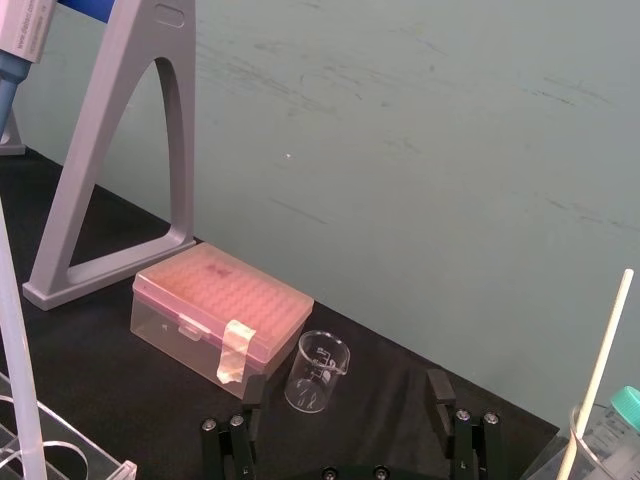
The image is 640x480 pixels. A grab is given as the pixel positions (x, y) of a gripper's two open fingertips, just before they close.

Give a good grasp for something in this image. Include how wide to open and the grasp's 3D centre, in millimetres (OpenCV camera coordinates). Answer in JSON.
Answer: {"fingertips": [[278, 381], [346, 395]], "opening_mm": 51, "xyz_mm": [-8, 103, 286]}

